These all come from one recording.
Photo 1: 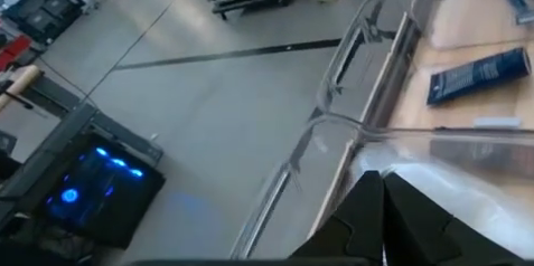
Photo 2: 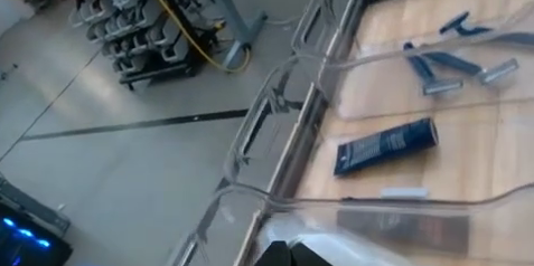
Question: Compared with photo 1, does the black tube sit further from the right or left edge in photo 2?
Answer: right

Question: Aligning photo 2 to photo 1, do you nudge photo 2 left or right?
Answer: right

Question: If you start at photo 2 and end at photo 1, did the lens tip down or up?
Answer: down

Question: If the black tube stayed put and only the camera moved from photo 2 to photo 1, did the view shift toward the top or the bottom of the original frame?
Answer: the bottom

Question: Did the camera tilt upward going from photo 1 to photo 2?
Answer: yes

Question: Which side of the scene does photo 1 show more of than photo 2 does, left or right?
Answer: left

